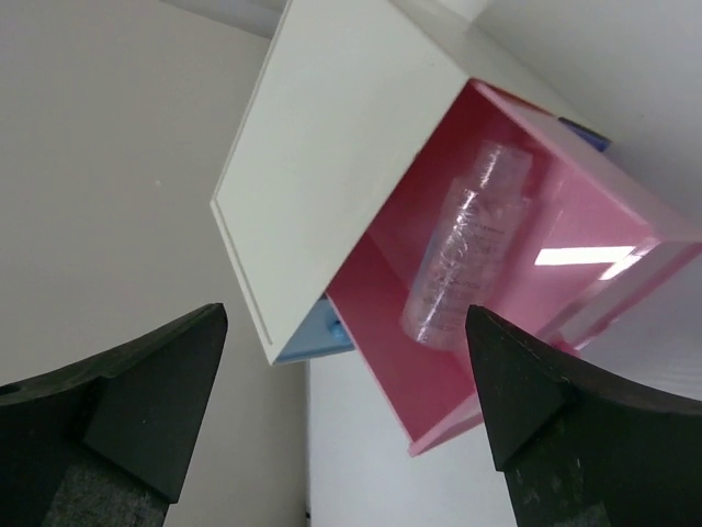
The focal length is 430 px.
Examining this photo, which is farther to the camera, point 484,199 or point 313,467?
point 313,467

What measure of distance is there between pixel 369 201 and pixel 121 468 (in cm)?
16.5

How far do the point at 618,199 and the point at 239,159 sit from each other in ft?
0.927

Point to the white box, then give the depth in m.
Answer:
(329, 143), 0.252 m

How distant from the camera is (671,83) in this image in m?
0.257

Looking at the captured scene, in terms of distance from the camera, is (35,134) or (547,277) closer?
(547,277)

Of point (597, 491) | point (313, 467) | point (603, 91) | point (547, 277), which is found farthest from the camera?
point (313, 467)

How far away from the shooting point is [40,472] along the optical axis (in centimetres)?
6.5

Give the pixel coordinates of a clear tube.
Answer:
(465, 253)

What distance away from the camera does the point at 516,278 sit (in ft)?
0.803

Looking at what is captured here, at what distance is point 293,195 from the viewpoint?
28.3 cm

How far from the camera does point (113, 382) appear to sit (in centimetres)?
8.3

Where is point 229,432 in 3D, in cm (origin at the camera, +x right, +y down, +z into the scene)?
(-17.1, 22.4, 56.0)

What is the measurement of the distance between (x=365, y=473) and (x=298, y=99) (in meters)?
0.392

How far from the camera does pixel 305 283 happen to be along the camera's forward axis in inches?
10.66

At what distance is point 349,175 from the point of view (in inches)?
9.35

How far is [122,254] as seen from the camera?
0.481 m

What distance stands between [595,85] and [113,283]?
49.5cm

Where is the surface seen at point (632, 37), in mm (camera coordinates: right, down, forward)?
(175, -143, 274)
